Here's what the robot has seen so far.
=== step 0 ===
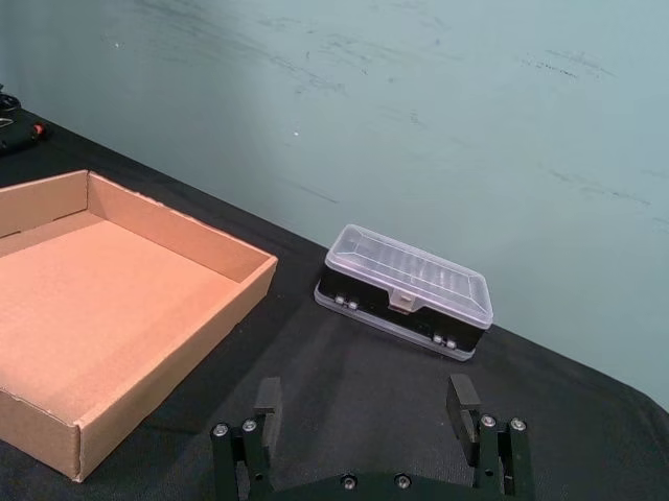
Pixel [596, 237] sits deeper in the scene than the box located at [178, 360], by 38.3 centimetres.
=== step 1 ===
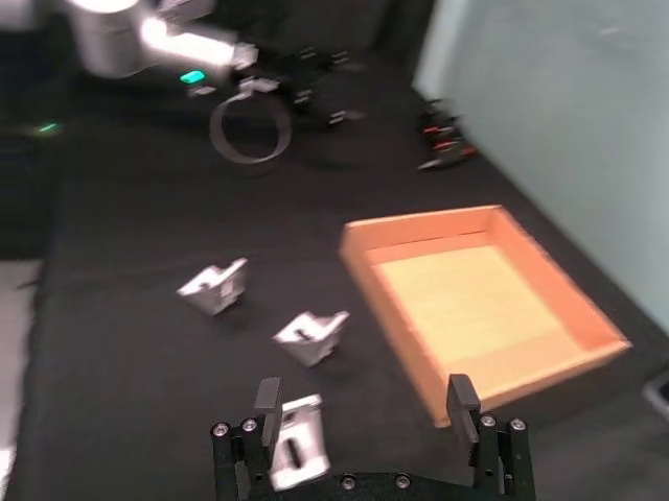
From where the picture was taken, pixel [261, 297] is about 37.1 centimetres away.
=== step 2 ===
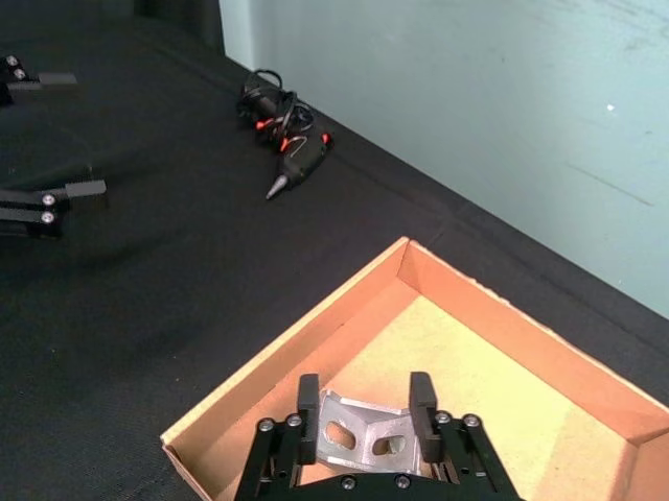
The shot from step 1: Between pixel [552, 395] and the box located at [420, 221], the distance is 20.8 centimetres.
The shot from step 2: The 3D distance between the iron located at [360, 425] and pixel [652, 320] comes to 26.7 centimetres.
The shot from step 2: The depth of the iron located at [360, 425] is 22.4 centimetres.
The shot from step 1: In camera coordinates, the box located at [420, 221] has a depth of 44.9 centimetres.
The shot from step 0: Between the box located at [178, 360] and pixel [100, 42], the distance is 82.2 centimetres.
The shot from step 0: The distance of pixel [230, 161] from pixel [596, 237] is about 64.4 centimetres.
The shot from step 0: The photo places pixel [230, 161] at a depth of 79.7 centimetres.
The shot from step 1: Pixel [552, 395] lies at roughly 36.6 centimetres from the camera.
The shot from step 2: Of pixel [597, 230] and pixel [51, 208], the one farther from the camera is pixel [597, 230].
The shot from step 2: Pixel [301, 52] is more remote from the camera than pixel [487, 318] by 57.9 centimetres.
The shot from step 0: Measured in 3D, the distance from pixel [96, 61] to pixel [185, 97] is 22.2 centimetres.
